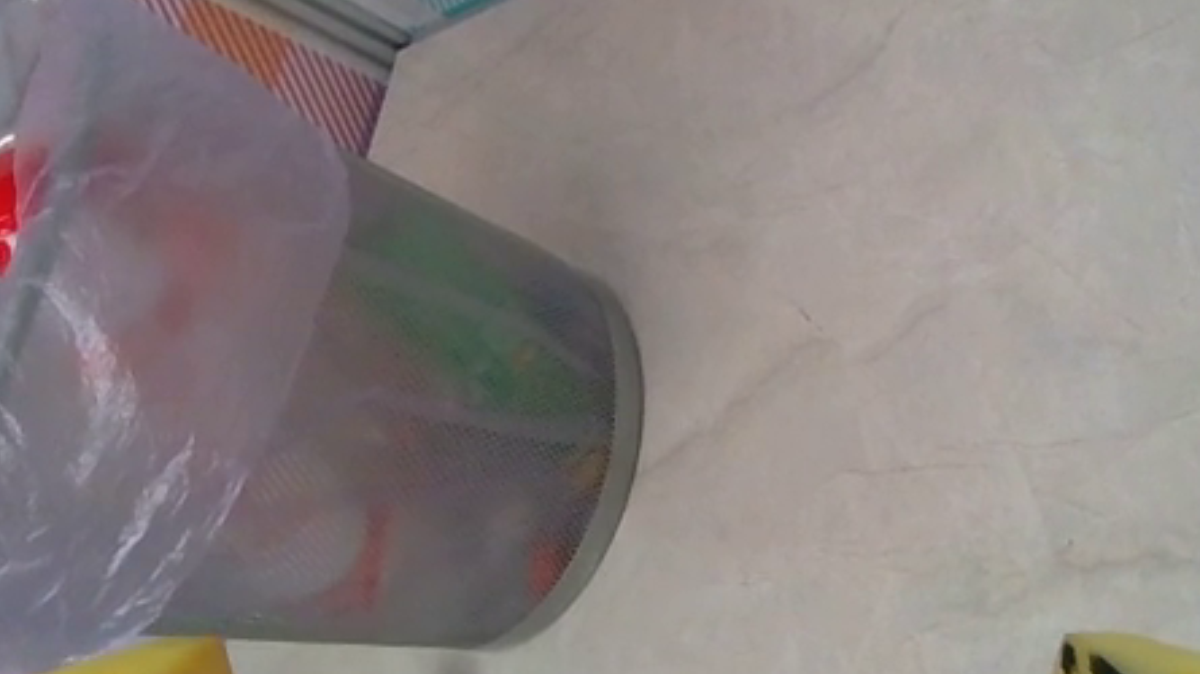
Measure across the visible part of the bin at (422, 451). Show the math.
True size ≈ 20.1 cm
Opposite edges: (357, 643), (525, 240)
Apparent size = sqrt((525 - 357)^2 + (643 - 240)^2) = 437 px
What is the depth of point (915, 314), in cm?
41.3
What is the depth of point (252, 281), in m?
0.355
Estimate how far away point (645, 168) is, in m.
0.582
